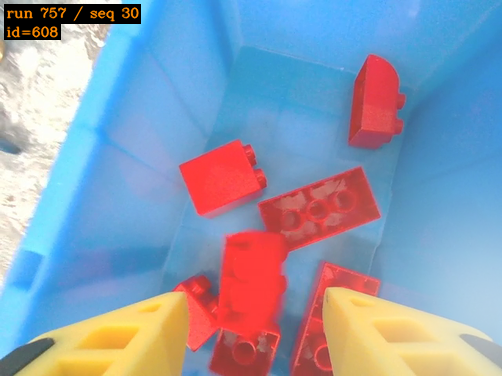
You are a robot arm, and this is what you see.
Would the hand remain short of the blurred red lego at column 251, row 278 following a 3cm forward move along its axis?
Yes

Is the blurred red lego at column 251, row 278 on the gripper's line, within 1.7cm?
No

